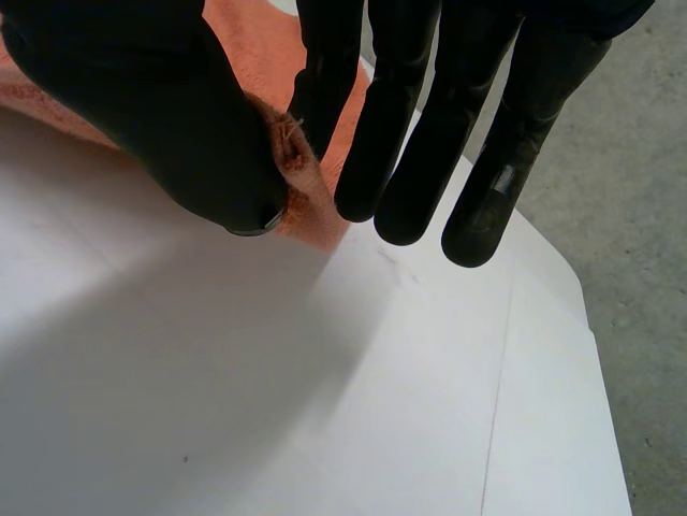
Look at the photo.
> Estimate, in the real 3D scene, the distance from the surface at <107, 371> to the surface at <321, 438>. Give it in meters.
0.084
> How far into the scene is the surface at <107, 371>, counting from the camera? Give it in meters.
0.138
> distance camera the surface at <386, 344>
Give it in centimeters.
23.2
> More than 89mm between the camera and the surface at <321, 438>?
Yes
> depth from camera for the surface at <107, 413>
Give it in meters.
0.130
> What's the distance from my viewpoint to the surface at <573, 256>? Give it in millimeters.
613
